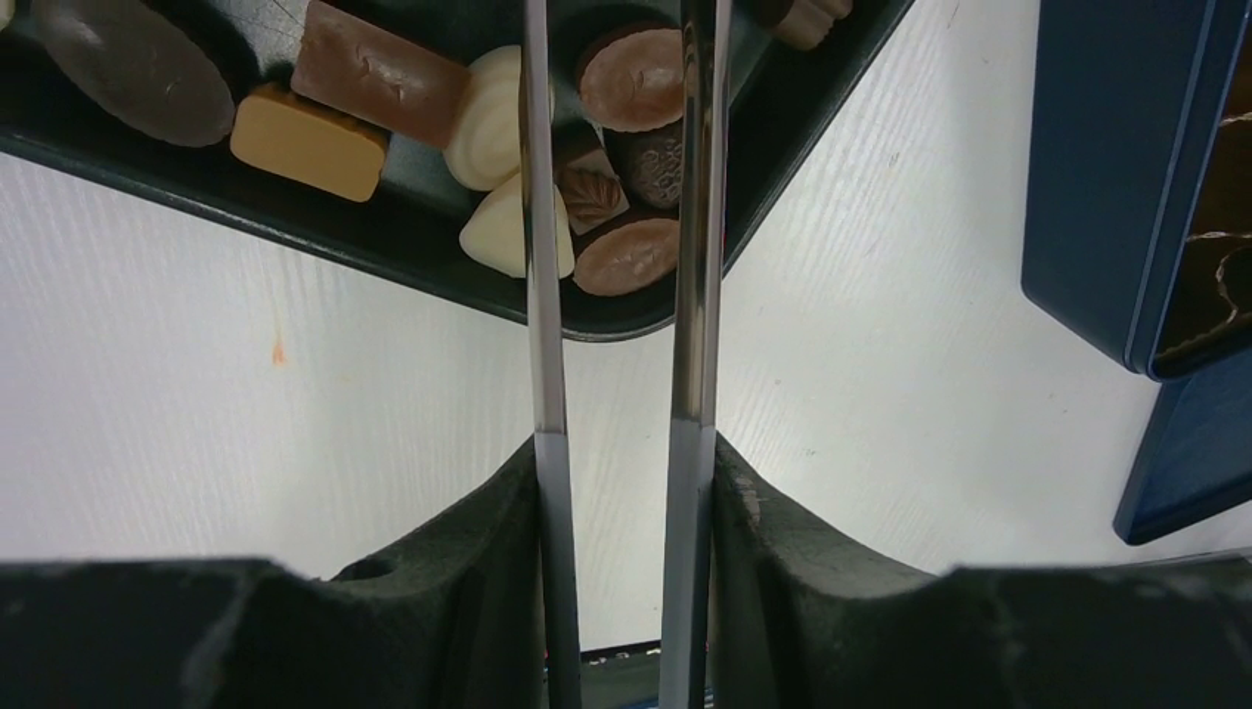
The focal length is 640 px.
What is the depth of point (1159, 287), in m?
0.20
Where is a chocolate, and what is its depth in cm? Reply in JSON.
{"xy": [366, 73], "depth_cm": 14.4}
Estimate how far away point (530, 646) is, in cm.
10.1
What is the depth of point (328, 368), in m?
0.20
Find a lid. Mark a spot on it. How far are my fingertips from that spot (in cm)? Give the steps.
Where the fingertips would meet: pixel (627, 437), depth ~ 14.9 cm
Lid: pixel (1136, 58), depth ~ 17.3 cm
Forward = object depth - fingertip depth = 17.3 - 14.9 = 2.4 cm
Right of the fingertips ~ 13.9 cm
Down from the fingertips ~ -10.0 cm
Total distance = sqrt(forward**2 + right**2 + down**2) = sqrt(2.4**2 + 13.9**2 + (-10.0)**2) = 17.3 cm
